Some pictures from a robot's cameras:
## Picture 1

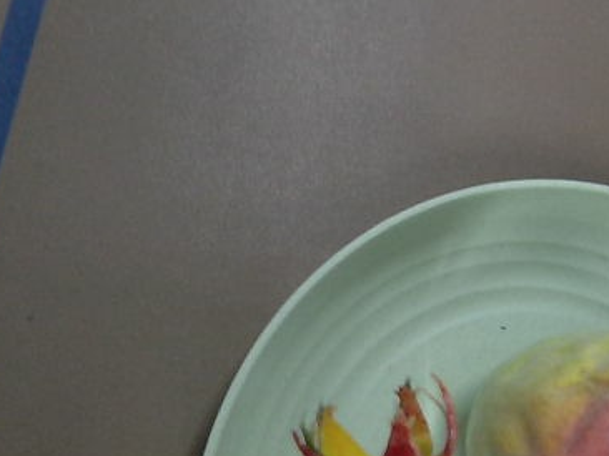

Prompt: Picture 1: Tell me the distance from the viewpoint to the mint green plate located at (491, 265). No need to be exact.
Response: The camera is 0.25 m from the mint green plate located at (491, 265).

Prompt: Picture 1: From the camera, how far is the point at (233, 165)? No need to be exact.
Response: It's 0.25 m away.

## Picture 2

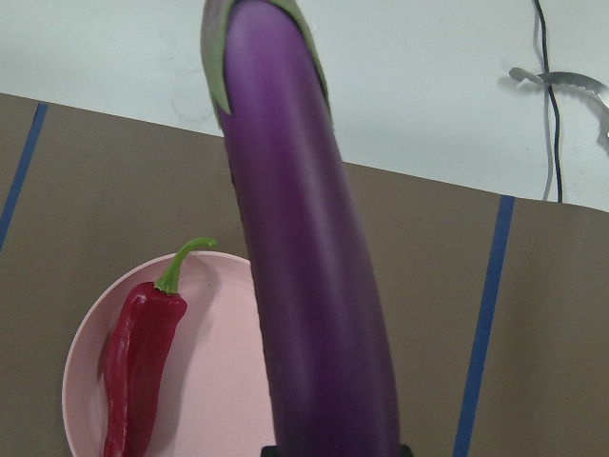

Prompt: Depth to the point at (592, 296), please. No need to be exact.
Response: About 0.32 m from the camera.

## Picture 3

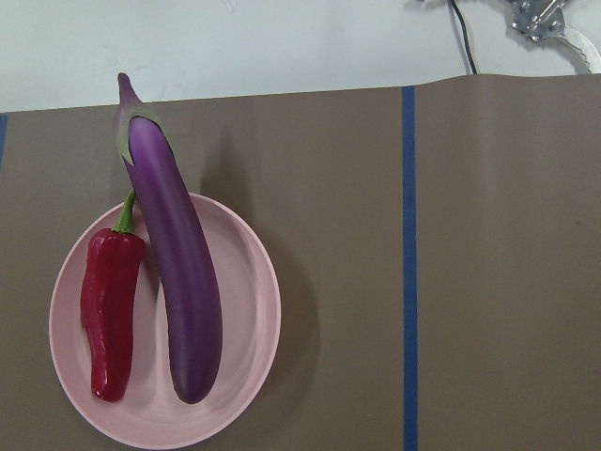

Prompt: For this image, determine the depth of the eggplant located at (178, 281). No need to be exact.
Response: Close to 0.30 m.

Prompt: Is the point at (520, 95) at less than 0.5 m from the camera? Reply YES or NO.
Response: YES

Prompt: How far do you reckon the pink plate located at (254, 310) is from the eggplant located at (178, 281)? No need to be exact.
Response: Close to 0.07 m.

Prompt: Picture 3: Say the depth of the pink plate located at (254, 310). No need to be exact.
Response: Close to 0.35 m.

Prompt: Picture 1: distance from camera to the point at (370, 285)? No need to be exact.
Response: Roughly 0.24 m from the viewpoint.

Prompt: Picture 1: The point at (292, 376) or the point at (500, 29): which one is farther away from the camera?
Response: Looks like the point at (500, 29).

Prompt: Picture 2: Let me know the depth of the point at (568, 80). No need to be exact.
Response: The depth is 0.44 m.

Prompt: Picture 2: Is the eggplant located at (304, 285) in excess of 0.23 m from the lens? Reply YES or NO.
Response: NO

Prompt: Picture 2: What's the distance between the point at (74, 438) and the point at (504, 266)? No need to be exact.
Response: Roughly 0.34 m in a straight line.

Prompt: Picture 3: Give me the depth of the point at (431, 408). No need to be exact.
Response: That's 0.32 m.

